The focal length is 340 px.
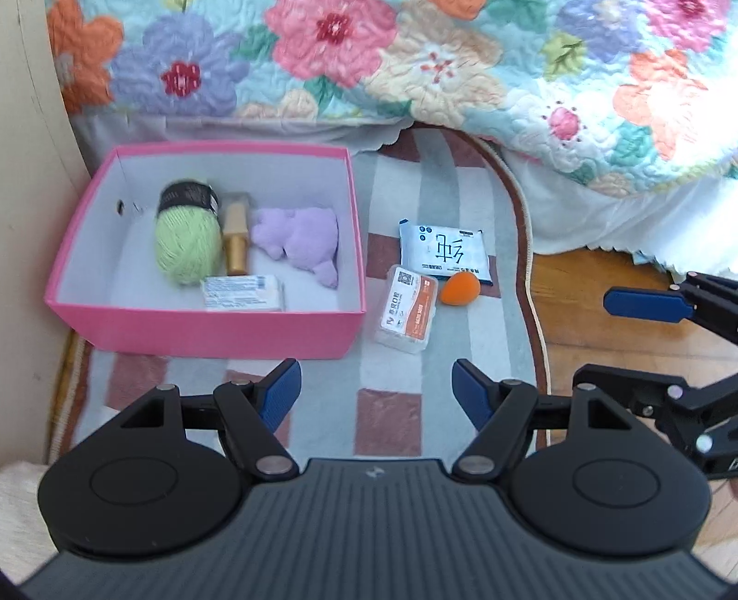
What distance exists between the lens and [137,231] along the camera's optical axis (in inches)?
14.33

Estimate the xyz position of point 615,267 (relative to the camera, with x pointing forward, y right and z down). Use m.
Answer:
(0.571, 0.490, -0.036)

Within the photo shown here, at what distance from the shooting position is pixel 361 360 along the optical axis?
359 mm

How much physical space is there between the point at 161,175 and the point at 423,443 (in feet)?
1.388

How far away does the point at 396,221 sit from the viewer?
47.1cm

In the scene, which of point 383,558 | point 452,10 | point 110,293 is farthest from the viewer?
point 110,293

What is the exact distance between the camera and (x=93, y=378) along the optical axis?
267 mm

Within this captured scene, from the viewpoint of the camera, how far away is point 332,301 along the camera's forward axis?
382mm

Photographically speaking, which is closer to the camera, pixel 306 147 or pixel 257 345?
pixel 257 345

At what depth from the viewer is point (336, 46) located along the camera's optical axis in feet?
1.119

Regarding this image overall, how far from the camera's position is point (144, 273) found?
1.122ft

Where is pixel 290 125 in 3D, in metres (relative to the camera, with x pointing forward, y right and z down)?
(0.402, -0.106, -0.206)

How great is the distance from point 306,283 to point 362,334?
8.4cm

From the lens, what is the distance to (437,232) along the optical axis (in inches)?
17.54

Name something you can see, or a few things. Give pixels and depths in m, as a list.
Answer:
- pink box [207, 330]: 0.261 m
- floral quilt [415, 60]: 0.335 m
- green yarn ball [186, 244]: 0.309 m
- orange-and-white case [406, 314]: 0.362 m
- orange sponge [460, 286]: 0.403 m
- lilac plush [302, 240]: 0.375 m

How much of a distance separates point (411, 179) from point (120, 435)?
1.585ft

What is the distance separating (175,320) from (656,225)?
75.0 centimetres
